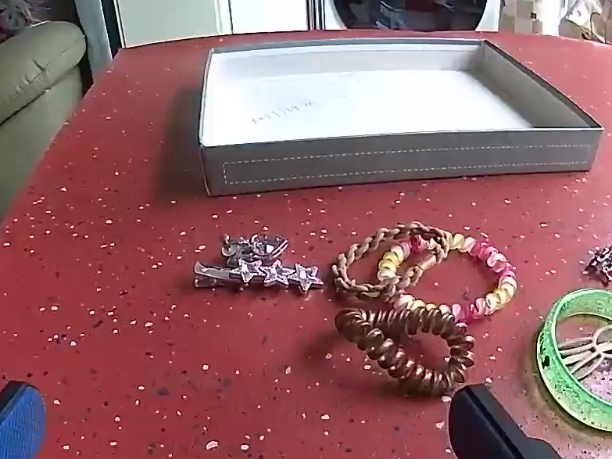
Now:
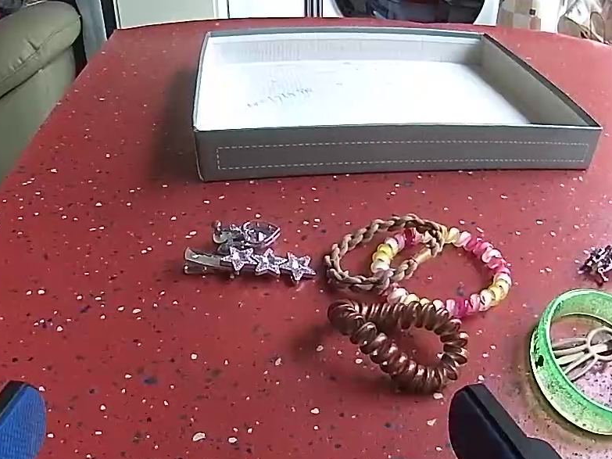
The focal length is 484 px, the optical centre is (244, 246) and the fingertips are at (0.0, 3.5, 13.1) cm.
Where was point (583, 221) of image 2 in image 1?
[587, 222]
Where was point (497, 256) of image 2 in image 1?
[502, 260]
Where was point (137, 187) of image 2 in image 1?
[146, 203]
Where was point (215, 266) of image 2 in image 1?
[224, 278]
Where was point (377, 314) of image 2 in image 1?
[384, 321]
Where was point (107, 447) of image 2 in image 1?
[122, 457]
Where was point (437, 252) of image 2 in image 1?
[442, 258]
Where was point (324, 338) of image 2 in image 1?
[332, 345]
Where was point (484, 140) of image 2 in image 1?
[488, 146]
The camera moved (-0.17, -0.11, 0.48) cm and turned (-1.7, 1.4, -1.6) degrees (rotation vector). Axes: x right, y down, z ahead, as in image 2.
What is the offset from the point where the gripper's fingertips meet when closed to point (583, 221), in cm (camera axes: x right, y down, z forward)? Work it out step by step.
Match in image 1: (587, 222)
Lens distortion: too large to triangulate
Depth ≈ 25.2 cm
Right of the camera ≈ 21.5 cm
Down from the camera ≈ -1.6 cm
From the fingertips = (right, down, depth) − fingertips = (21.5, -1.6, 25.2) − (0.0, 3.5, 13.1) = (21.5, -5.1, 12.1) cm
Would the fingertips close on that exact spot? no
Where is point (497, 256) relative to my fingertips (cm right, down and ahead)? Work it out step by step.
Match in image 1: (502, 260)
Lens distortion: too large to triangulate
Depth ≈ 22.3 cm
Right of the camera ≈ 12.9 cm
Down from the camera ≈ 0.5 cm
From the fingertips = (right, down, depth) − fingertips = (12.9, 0.5, 22.3) − (0.0, 3.5, 13.1) = (12.9, -3.0, 9.2) cm
Would the fingertips close on that exact spot? no
